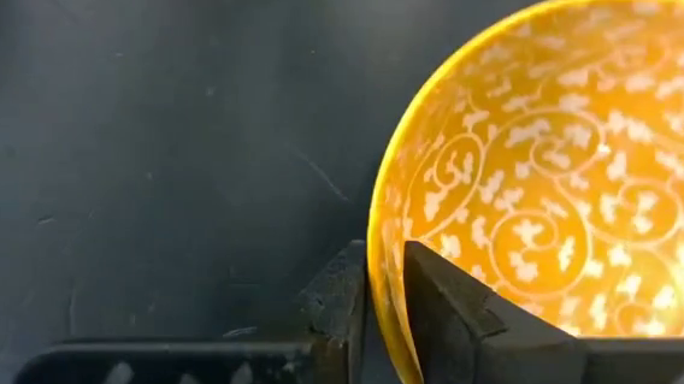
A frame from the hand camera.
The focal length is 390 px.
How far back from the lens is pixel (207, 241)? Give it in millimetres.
145 millimetres
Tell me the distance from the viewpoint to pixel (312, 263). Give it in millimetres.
145 millimetres
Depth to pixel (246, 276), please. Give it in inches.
5.7 inches
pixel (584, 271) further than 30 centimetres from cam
Nope
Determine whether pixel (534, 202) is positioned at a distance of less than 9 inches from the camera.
Yep
